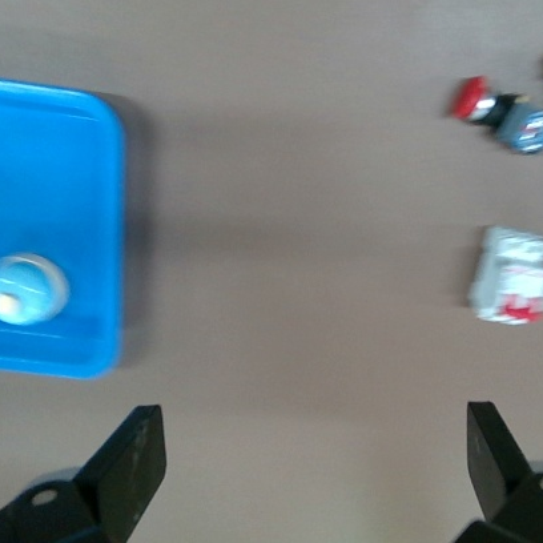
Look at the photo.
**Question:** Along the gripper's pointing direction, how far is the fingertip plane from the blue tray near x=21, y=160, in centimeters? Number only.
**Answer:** 29.8

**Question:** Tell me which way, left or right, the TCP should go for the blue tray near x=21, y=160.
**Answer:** left

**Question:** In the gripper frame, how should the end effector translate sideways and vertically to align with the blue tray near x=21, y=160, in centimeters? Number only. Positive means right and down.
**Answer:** [-27.3, -8.3]

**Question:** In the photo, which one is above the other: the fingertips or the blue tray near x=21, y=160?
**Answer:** the blue tray near x=21, y=160

